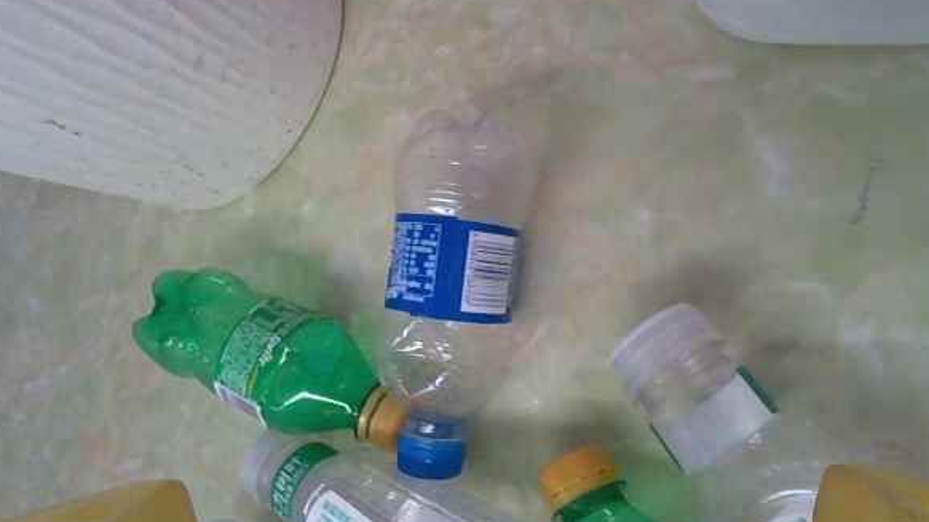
If the robot's leftward approach in the camera view was meant to end in line with the green bottle at (275, 359), which error did it make, stopped short or overshot?
Answer:
stopped short
Suppose the white-capped bottle at (754, 466) and the green bottle at (275, 359) were shifted, keeping their distances from the camera, so it looked straight through both. Which would be at the back, the green bottle at (275, 359) or the white-capped bottle at (754, 466)?
Answer:
the green bottle
Starting at the middle of the photo, does the path to the white-capped bottle at (754, 466) head away from or towards the right border?
Answer:
towards
In a depth image where larger numbers mean farther from the camera, which would have the smaller value, the white-capped bottle at (754, 466) or the green bottle at (275, 359)?
Answer:
the white-capped bottle
Would the white-capped bottle at (754, 466) have a bigger row number than the green bottle at (275, 359) in an image array where row 0 is the top?
Answer:
yes
